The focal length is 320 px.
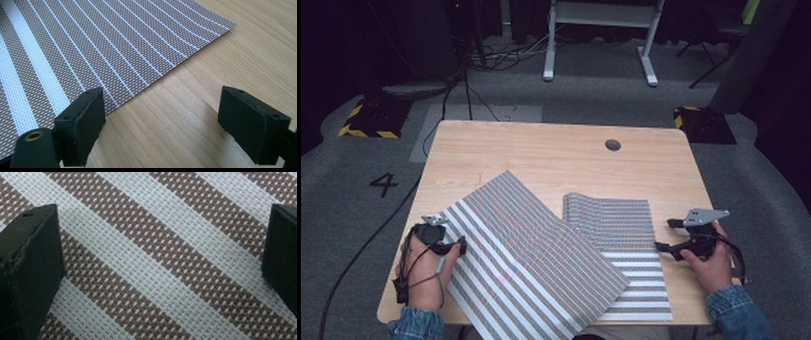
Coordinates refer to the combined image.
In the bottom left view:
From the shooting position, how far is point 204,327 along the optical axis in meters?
0.103

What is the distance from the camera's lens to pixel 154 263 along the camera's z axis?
4.26 inches

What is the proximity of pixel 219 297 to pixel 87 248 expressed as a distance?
4.8cm

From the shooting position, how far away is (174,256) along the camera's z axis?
10.9 centimetres

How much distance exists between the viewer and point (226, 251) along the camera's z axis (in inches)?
4.33

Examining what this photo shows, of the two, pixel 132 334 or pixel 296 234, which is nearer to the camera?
pixel 296 234

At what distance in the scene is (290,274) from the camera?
0.083 m

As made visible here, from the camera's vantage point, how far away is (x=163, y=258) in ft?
0.357

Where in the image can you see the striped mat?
(215, 175)

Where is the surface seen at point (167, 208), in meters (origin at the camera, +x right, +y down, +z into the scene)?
(0.007, -0.017, 0.114)

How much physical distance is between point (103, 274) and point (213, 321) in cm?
4.0

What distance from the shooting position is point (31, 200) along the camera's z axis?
114 mm

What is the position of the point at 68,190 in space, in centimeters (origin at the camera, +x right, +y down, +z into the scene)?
(-2.9, -2.4, 11.5)

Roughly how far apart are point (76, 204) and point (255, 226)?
0.065 metres

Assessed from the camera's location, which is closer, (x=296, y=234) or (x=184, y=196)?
(x=296, y=234)

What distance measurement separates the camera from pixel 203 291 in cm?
10.6

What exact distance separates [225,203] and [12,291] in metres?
0.081
